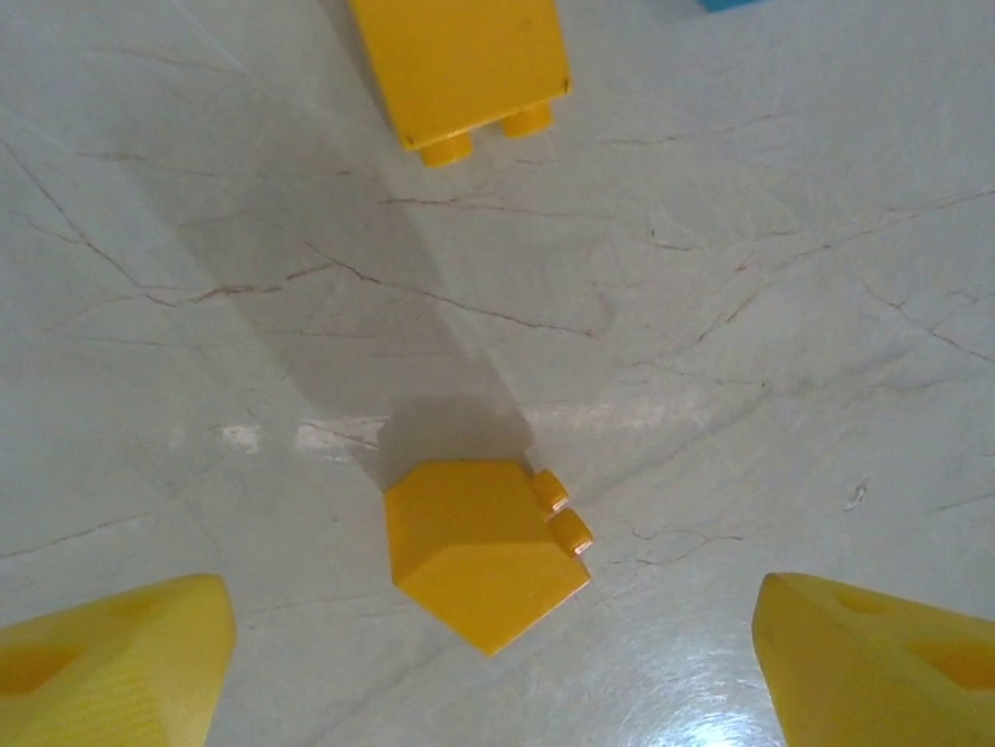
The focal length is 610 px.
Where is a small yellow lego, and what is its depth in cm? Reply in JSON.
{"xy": [485, 553], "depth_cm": 11.9}
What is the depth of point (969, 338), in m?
0.166
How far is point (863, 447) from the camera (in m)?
0.173
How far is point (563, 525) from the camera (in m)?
0.129
